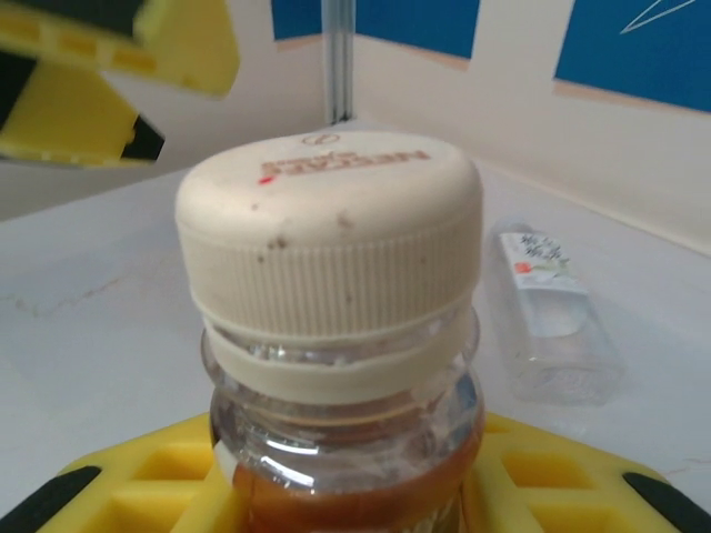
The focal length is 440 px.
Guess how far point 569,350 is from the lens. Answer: 29.2 cm
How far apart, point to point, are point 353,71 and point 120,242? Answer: 52.3 cm
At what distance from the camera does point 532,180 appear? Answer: 60.0 cm
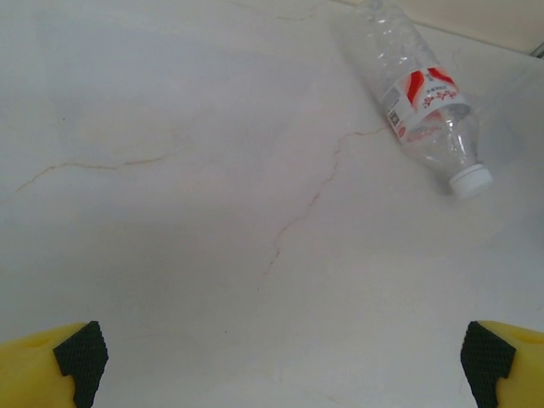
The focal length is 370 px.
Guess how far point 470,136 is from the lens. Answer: 31.9 cm
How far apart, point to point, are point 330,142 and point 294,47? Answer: 12.8 cm
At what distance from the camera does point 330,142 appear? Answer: 33.0 cm
